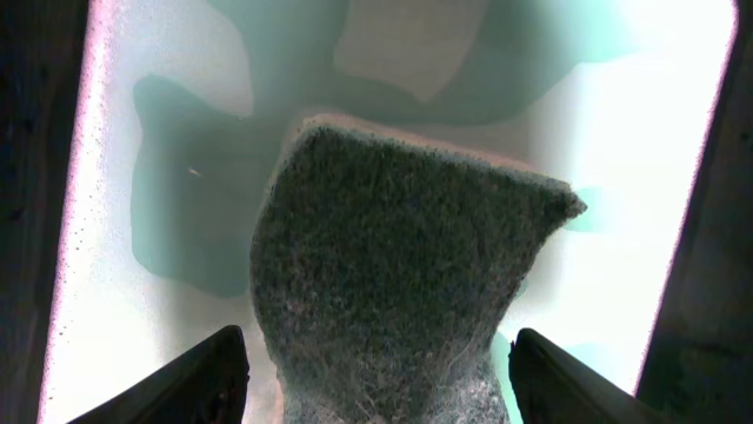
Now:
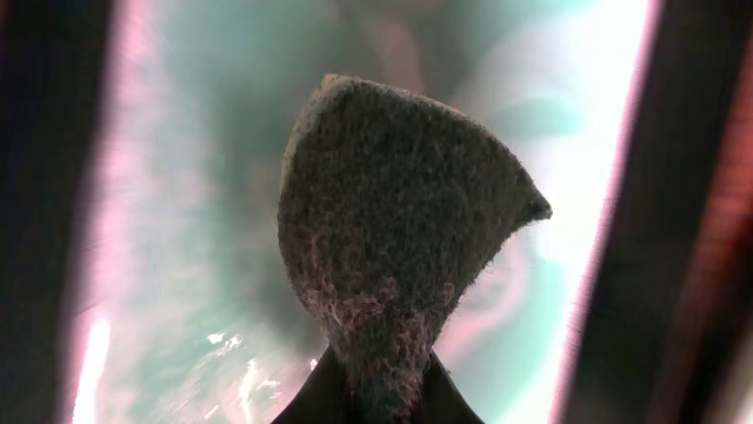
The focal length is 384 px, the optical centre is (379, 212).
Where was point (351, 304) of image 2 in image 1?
moved
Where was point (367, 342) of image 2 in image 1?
moved
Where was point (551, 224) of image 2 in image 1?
[614, 288]
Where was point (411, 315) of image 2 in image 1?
moved
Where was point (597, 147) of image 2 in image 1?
[675, 193]
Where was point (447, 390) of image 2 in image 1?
on the gripper
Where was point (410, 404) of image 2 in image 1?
on the gripper
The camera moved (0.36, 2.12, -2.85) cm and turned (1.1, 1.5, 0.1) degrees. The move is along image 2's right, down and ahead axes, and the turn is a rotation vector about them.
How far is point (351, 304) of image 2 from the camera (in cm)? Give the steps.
Same point in image 1: it moved, so can't triangulate
Depth ≈ 6.8 cm
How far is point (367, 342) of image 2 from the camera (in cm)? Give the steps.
Same point in image 1: it moved, so can't triangulate
Depth ≈ 6.7 cm
